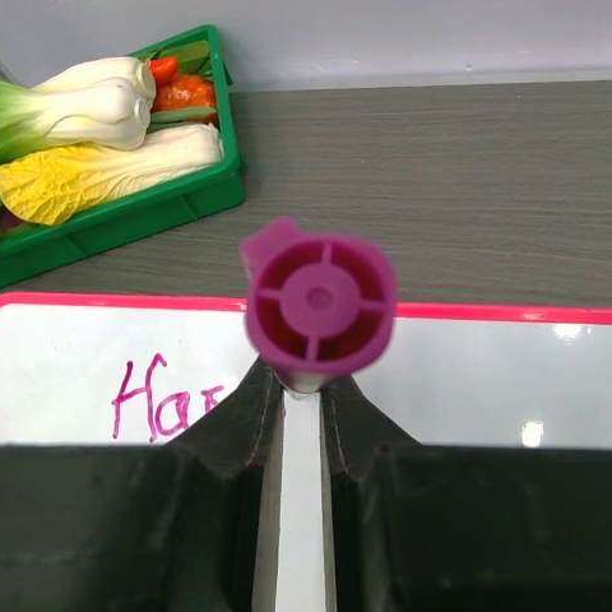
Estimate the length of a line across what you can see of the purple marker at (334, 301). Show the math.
Actual size ≈ 1.6 cm
Endpoints: (247, 309), (397, 296)
Size in the image = sqrt((397 - 247)^2 + (309 - 296)^2) = 151 px
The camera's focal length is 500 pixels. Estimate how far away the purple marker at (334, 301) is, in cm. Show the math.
Distance = focal length * actual size / size in the image = 500 * 1.6 / 151 = 5.3 cm
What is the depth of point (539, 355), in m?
0.18
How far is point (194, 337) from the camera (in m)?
0.22
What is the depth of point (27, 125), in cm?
42.5
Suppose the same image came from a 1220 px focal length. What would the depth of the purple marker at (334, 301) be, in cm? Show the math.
Distance = focal length * actual size / size in the image = 1220 * 1.6 / 151 = 12.9 cm
